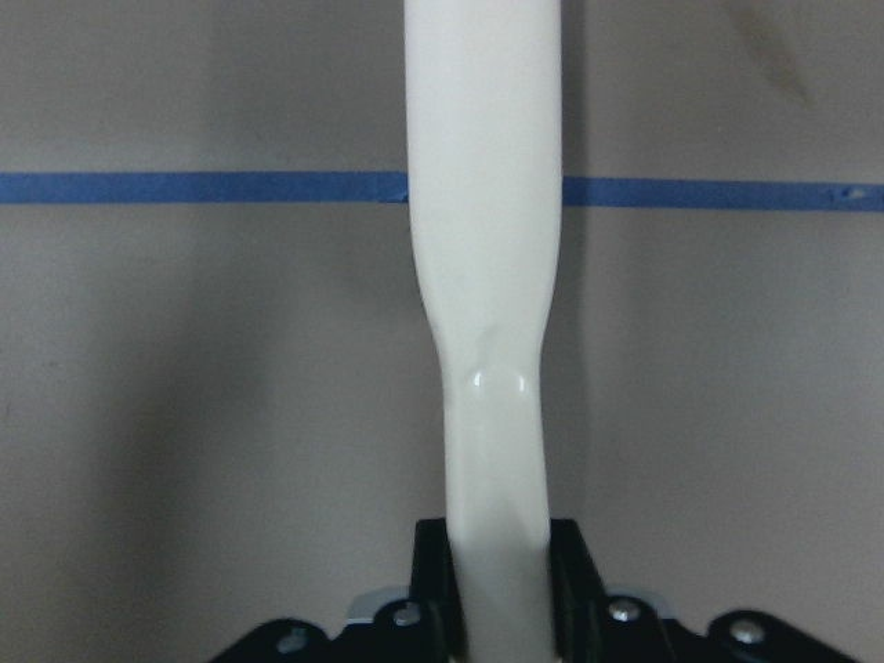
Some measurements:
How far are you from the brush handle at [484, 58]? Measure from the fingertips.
About 121 millimetres straight-line.
